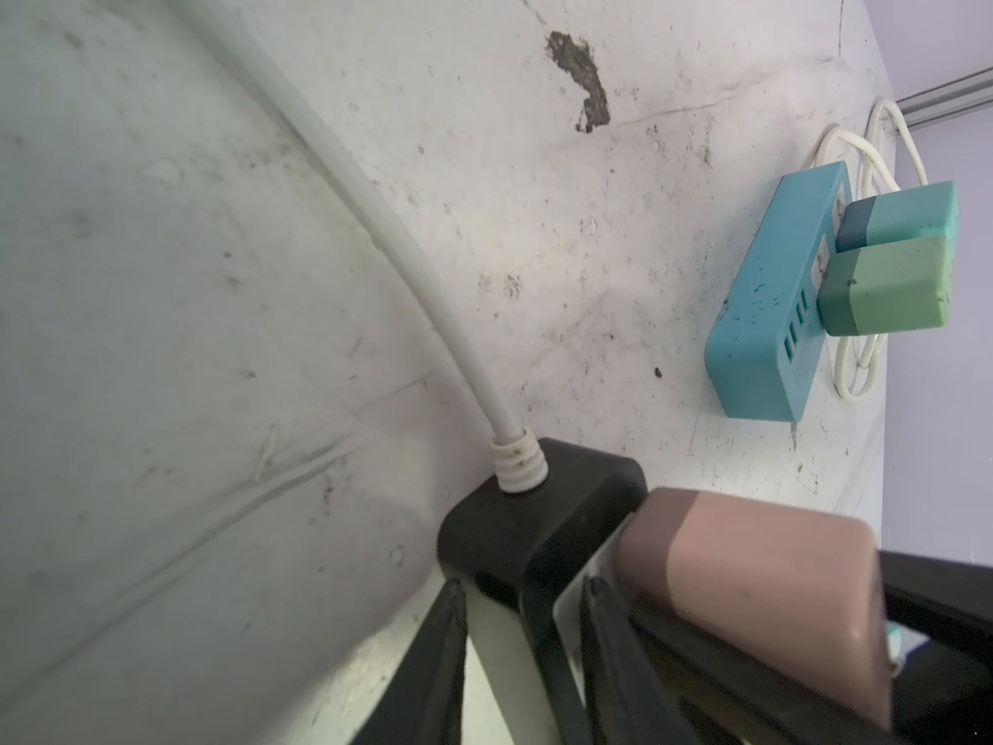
In 'the blue strip is ___ the camera than the pink plug', which phrase, closer to or farther from, would make the sentence wrong? Return JSON.
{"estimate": "closer to"}

Would the blue strip need a longer hook than the pink plug to pull it in to the camera? Return JSON.
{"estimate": "yes"}

